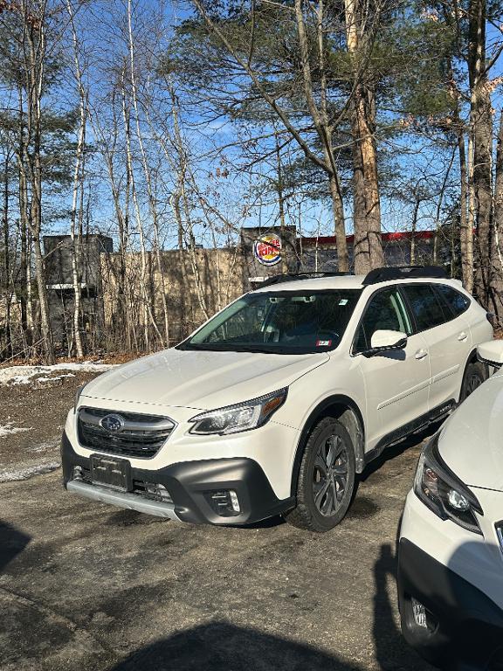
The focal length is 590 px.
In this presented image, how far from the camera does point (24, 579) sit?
3.42 metres

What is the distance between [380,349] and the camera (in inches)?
174

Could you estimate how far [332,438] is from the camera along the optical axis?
3.94 metres

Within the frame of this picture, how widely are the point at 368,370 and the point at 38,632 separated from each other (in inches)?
106

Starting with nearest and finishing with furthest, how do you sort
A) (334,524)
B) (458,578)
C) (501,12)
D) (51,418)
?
(458,578), (334,524), (51,418), (501,12)

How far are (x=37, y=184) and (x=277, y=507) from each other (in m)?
11.2

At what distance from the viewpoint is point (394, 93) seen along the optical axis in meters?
11.1

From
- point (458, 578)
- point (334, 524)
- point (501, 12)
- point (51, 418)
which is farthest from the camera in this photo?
point (501, 12)

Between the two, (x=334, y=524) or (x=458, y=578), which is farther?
(x=334, y=524)

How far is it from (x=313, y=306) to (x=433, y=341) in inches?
48.1

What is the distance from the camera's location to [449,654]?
2109 millimetres

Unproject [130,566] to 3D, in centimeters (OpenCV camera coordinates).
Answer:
(-73, 139, 355)

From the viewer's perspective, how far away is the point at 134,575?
3.44m

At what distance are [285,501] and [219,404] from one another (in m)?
0.70

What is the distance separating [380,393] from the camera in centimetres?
445

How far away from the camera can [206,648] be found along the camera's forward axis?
8.89 feet

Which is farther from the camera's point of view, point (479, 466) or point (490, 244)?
point (490, 244)

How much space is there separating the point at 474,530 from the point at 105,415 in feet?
7.85

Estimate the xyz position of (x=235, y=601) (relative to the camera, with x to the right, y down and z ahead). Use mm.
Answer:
(-85, 1393, 3102)

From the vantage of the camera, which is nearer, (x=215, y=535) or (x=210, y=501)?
(x=210, y=501)

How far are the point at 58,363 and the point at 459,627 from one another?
11413 mm

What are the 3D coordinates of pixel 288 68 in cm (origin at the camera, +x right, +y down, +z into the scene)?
(61, -441, 977)

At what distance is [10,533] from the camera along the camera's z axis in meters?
4.12
